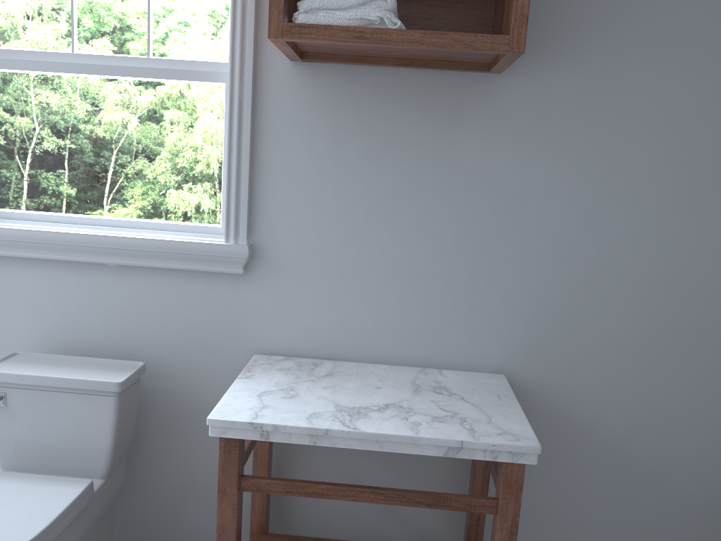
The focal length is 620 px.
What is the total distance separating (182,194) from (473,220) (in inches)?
497

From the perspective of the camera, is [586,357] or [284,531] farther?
[284,531]

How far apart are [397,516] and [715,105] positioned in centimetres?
167

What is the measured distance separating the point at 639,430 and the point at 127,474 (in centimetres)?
176

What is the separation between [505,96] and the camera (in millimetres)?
1914

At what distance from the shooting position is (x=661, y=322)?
78.8 inches

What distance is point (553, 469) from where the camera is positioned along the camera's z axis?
82.9 inches

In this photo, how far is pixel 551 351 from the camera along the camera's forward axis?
2.04 meters

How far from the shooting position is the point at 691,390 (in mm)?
2033

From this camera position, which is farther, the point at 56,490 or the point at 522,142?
the point at 522,142

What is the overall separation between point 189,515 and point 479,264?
1.34 m

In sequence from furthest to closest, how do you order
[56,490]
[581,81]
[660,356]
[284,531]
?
[284,531] → [660,356] → [581,81] → [56,490]

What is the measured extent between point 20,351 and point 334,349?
103 centimetres

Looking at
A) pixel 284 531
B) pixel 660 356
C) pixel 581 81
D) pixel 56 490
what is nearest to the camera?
pixel 56 490

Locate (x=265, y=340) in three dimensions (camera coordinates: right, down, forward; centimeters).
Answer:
(-32, 23, 209)

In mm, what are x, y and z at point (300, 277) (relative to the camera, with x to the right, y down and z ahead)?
(-197, 22, 2043)

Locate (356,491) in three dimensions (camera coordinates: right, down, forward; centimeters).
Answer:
(-1, 57, 161)

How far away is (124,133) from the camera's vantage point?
13.4 metres

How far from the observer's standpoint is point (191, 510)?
2.21m

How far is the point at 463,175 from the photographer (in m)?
1.96

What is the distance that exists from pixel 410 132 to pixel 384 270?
446 millimetres

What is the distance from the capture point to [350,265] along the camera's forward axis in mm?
2027

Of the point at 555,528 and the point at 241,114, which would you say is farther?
the point at 555,528
